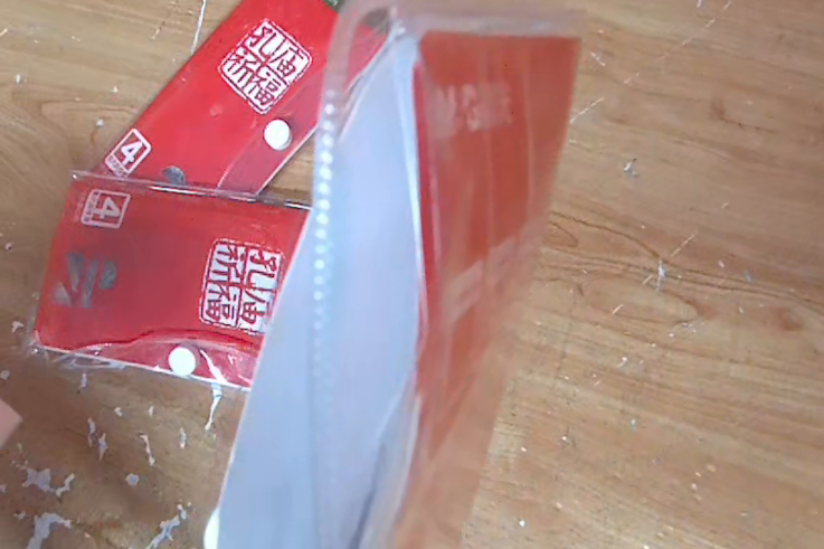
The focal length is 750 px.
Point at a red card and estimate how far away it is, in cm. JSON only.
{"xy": [164, 277], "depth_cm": 34.6}
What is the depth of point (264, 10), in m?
0.38
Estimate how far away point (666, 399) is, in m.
0.29
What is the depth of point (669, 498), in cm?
27.9
